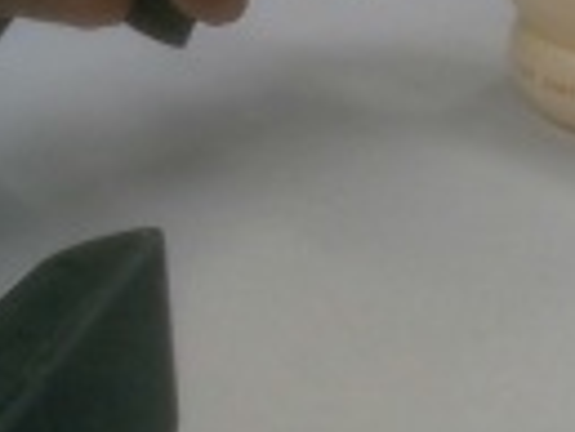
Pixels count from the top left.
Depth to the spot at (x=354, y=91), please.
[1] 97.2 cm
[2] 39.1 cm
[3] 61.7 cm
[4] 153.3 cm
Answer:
2
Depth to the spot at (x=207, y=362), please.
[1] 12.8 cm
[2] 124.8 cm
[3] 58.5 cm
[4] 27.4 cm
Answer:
4
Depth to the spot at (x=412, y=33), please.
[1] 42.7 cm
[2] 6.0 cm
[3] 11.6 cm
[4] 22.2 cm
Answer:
1
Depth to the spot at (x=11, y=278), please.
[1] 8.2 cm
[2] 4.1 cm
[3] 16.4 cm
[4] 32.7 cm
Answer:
4
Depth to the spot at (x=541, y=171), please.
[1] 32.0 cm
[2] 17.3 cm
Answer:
1
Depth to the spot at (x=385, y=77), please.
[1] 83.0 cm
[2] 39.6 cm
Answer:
2
